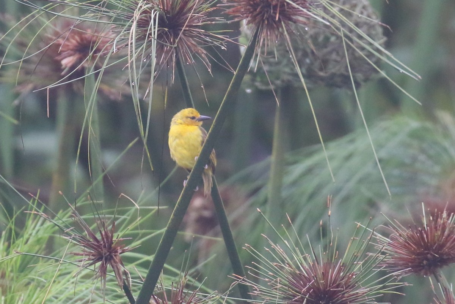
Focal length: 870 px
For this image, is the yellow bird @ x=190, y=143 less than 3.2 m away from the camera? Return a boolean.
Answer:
True
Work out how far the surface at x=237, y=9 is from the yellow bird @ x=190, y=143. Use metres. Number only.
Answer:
0.419
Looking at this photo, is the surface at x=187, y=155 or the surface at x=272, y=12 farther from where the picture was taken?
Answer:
surface at x=187, y=155
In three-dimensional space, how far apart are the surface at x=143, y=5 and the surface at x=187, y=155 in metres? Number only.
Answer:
0.434
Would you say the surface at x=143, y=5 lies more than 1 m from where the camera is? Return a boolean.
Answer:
False
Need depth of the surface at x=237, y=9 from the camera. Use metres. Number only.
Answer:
0.876
